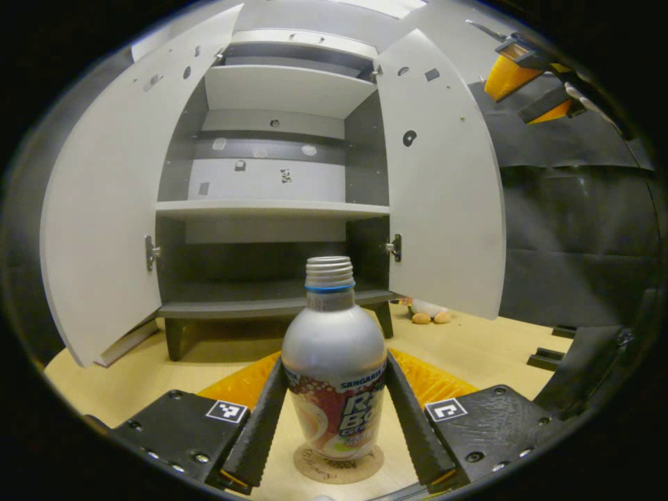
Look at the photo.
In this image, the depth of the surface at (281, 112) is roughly 23.7 in.
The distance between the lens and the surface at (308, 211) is 16.3 in.
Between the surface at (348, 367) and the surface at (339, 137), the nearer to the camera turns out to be the surface at (348, 367).
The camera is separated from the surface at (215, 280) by 21.6 in.
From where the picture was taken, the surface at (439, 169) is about 12.3 in away.
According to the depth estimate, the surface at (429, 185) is 13.3 in from the camera.
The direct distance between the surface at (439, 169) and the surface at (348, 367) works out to 13.7 in.
